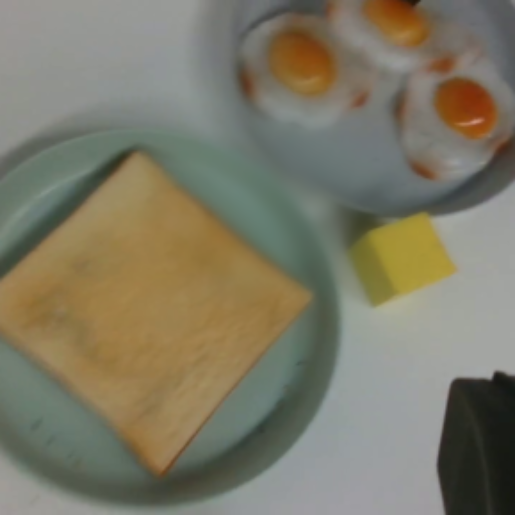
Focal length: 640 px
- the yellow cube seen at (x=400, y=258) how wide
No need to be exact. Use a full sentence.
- The true width of the yellow cube seen at (x=400, y=258) is 5 cm.
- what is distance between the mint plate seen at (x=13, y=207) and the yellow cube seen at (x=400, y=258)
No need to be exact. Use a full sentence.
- The vector from the mint plate seen at (x=13, y=207) to the yellow cube seen at (x=400, y=258) has a length of 19 cm.
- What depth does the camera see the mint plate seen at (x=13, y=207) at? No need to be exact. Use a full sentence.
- Seen from the camera, the mint plate seen at (x=13, y=207) lies at a depth of 33 cm.
